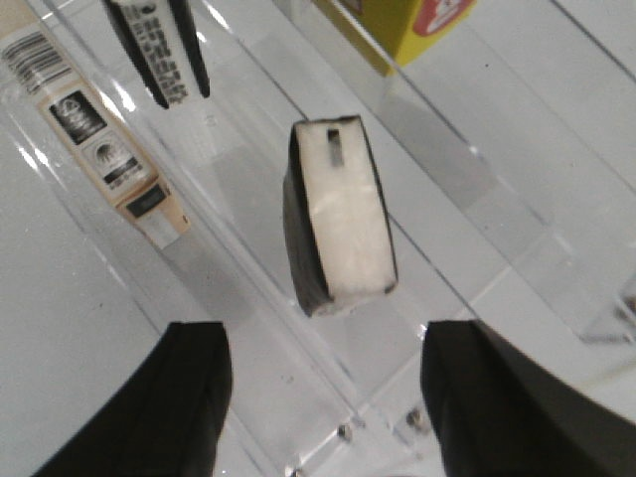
If I'm looking through this camera, how far away is pixel (x=484, y=23)? Use centimeters.
=> Roughly 34.7cm.
In this picture, how far from the camera is pixel (x=282, y=129)? Use centimeters.
=> 31.1cm from the camera.
how far away is pixel (x=568, y=225) from pixel (x=484, y=23)
Use centimeters.
=> Looks like 15.2cm.
